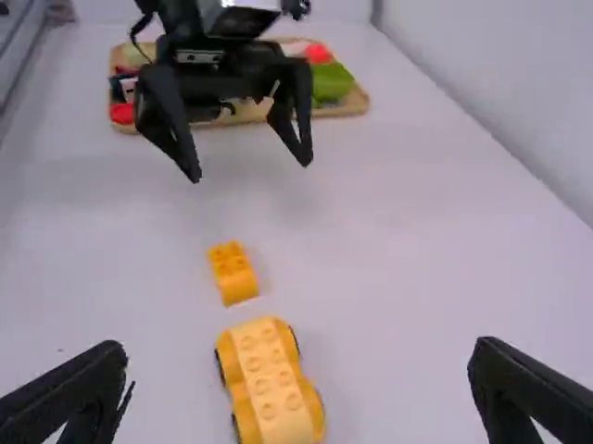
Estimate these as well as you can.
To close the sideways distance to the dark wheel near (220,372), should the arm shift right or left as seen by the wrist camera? left
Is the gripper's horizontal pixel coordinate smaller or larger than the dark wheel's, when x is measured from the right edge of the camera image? smaller
